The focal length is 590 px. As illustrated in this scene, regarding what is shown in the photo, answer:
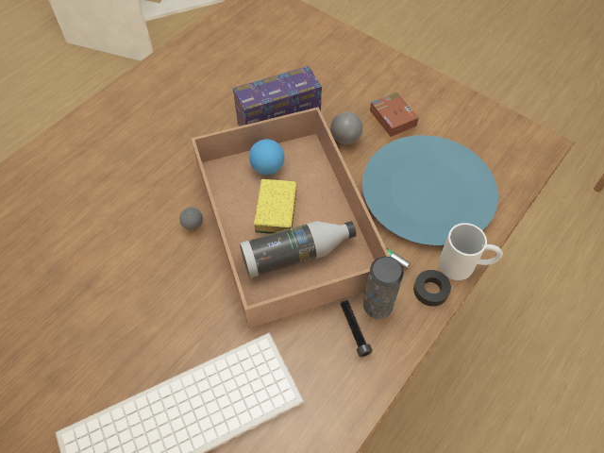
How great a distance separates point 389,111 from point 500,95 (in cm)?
143.3

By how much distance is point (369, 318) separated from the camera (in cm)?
101.7

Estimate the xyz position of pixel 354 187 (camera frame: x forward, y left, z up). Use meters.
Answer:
(1.075, -0.096, 0.072)

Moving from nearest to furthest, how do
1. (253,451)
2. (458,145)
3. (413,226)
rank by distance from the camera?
(253,451) < (413,226) < (458,145)

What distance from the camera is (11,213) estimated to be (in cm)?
113.5

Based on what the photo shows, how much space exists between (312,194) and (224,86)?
1.169 feet

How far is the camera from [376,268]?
91.8cm

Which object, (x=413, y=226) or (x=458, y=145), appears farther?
(x=458, y=145)

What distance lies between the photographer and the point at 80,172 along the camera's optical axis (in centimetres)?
118.8

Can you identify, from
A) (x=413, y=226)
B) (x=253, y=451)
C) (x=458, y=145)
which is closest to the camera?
(x=253, y=451)

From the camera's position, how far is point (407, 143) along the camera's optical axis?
121.0cm

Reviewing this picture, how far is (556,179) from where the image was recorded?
2234mm

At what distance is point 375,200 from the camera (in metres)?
1.134

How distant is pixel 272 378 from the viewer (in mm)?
944

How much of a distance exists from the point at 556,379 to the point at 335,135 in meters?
1.167

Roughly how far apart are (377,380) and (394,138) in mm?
525

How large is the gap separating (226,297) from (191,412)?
0.208 meters

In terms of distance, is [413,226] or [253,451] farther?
[413,226]

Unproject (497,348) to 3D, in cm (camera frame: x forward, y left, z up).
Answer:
(187.1, -63.0, -39.3)

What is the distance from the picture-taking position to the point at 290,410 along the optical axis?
3.056ft

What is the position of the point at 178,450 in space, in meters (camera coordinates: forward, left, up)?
(0.886, 0.184, -0.335)

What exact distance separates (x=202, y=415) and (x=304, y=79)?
664 millimetres
